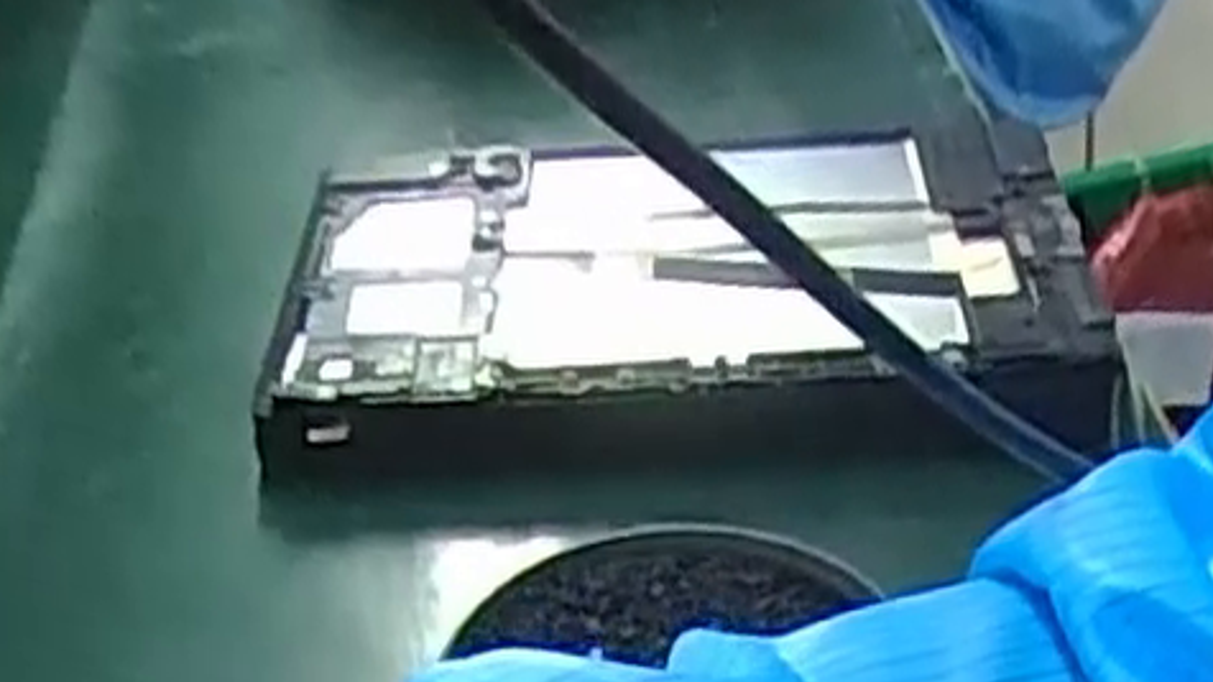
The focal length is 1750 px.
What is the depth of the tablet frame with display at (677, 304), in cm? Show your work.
Edge pixels: (265, 353), (1112, 315)
Actual span ~ 26.0 cm
Apparent span = sqrt((1112 - 265)**2 + (353 - 315)**2) = 848 px
Distance = focal length * actual span / apparent span = 1750 * 26.0 / 848 = 53.7 cm
